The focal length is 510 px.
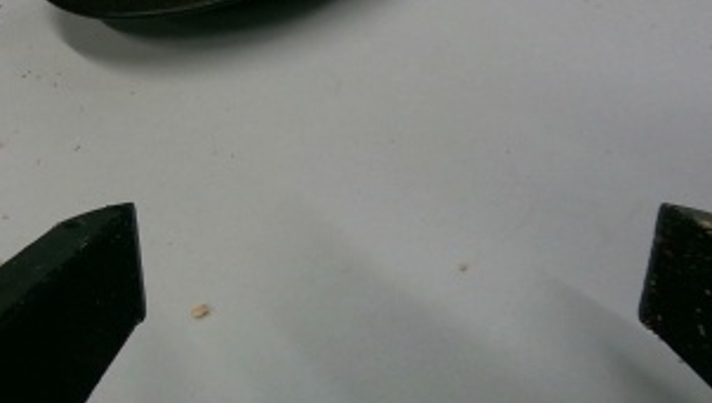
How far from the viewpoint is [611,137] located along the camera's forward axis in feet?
0.466

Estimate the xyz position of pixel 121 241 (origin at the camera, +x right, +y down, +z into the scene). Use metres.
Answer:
(-0.038, 0.007, 0.083)

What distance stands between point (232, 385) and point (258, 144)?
2.96 inches

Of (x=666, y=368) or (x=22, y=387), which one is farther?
(x=666, y=368)

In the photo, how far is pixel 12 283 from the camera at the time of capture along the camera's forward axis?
0.064 meters

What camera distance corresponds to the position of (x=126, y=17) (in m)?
0.183

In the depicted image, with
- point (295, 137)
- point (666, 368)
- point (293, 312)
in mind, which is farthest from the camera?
point (295, 137)

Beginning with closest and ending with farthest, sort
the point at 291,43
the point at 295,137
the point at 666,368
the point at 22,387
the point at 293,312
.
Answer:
1. the point at 22,387
2. the point at 666,368
3. the point at 293,312
4. the point at 295,137
5. the point at 291,43

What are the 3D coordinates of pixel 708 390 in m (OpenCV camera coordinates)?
(0.070, 0.038, 0.106)

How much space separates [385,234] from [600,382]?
6.0 centimetres

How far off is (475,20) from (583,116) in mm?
56

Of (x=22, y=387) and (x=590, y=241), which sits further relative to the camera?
(x=590, y=241)

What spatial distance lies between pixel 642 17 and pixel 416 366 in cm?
13.4

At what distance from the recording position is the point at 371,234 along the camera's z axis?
0.459 feet

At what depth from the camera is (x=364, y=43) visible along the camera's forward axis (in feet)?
0.602

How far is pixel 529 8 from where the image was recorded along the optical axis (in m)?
0.177

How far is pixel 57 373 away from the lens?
0.219ft

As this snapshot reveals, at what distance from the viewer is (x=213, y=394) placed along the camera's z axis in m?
0.124

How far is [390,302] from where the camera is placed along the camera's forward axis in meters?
0.128

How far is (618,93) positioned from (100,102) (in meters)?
0.182

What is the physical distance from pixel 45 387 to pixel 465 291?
0.090 meters

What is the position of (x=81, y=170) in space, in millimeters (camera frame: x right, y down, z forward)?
(-96, -11, 175)

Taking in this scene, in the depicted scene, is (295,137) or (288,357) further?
(295,137)
